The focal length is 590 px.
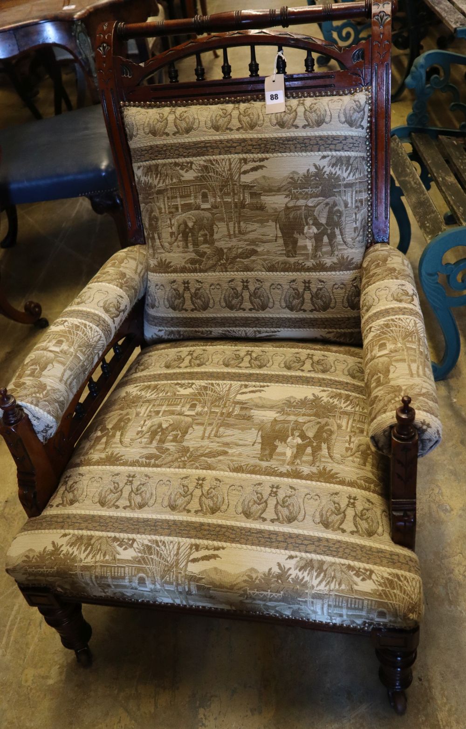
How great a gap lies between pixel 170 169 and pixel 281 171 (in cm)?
24

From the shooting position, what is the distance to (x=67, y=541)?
3.32ft

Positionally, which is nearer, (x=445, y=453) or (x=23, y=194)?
(x=445, y=453)

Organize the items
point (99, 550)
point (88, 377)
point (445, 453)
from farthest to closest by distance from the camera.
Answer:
point (445, 453) > point (88, 377) > point (99, 550)

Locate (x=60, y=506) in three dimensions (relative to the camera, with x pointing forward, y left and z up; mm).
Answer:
(1068, 311, -256)

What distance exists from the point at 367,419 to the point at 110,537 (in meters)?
0.51

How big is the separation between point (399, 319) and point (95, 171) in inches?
52.9

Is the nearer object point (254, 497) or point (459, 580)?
point (254, 497)

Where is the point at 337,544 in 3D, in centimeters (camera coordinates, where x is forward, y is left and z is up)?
(93, -16, -28)

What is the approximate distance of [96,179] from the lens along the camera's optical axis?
6.59 feet

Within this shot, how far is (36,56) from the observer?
4395 mm

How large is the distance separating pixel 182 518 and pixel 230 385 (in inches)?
12.6

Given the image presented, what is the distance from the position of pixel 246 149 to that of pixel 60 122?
136 centimetres

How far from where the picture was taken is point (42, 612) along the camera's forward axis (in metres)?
1.13

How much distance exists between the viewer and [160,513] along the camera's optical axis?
40.0 inches

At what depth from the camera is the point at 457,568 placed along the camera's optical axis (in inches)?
52.9

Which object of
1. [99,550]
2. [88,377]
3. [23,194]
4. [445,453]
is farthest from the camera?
[23,194]

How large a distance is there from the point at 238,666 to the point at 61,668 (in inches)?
15.1

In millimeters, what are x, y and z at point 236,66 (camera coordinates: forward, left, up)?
(4266, -29, 2146)

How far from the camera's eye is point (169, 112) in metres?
1.23

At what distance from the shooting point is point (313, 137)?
3.82 ft

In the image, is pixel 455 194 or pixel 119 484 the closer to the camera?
pixel 119 484

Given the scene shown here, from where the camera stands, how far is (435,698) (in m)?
1.14
